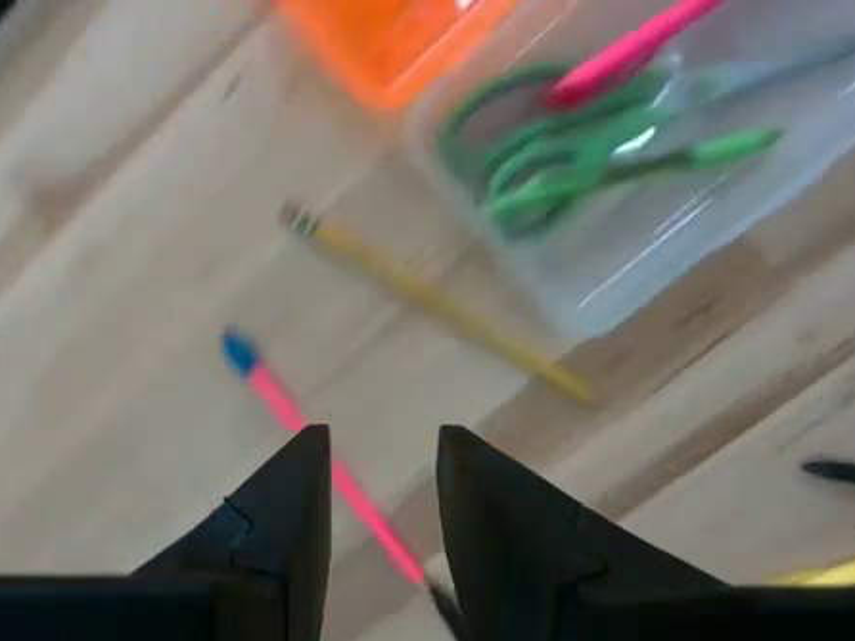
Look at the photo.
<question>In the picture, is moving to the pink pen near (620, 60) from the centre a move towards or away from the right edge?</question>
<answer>Towards.</answer>
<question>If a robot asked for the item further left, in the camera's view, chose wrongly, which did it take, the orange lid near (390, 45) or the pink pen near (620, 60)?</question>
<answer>The pink pen.</answer>
